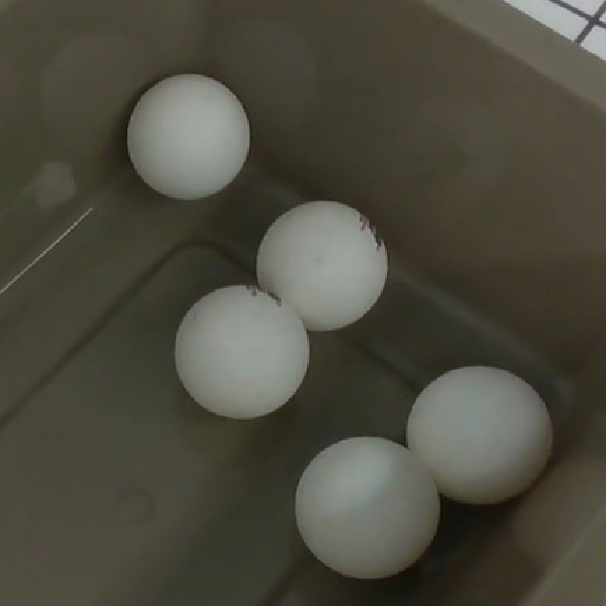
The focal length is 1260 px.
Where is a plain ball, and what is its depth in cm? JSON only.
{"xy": [482, 423], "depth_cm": 36.8}
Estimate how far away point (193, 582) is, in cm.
37.9
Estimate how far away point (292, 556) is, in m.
0.382
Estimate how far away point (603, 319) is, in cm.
39.3
